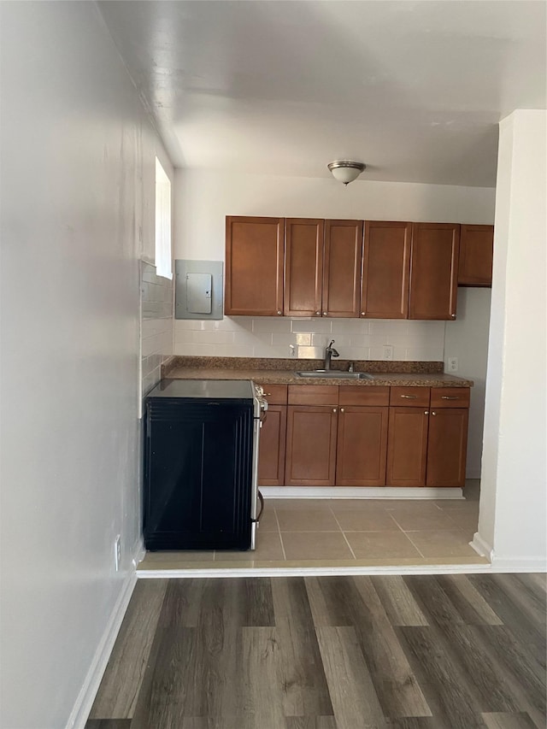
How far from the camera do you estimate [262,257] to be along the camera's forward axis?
13.7 ft

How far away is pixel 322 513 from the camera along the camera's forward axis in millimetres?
3863

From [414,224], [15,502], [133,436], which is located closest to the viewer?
[15,502]

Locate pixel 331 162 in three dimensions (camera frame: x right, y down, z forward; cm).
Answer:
(40, -141, 399)

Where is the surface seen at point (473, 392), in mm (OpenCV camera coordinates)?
(1654, 233, 4727)

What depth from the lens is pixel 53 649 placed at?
163 cm

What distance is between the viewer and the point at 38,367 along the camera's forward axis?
1476 mm

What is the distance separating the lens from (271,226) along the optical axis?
4156 mm

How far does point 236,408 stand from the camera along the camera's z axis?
311 cm

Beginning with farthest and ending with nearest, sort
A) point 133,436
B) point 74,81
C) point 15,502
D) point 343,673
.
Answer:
point 133,436 > point 343,673 > point 74,81 > point 15,502

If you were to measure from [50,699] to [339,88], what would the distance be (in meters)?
2.67

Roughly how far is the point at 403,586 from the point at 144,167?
2542 millimetres

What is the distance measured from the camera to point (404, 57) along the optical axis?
237 centimetres

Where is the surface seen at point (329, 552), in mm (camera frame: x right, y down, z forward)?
(316, 1060, 3230)

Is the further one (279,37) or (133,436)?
(133,436)

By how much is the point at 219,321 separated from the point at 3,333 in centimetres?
332

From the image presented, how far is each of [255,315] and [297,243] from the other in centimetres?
61

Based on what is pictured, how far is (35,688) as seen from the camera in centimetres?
149

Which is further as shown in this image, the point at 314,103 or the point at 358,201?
the point at 358,201

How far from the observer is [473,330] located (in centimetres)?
469

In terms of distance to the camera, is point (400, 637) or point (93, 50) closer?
point (93, 50)

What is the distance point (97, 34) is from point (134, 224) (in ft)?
2.91

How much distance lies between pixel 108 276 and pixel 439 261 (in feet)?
9.21
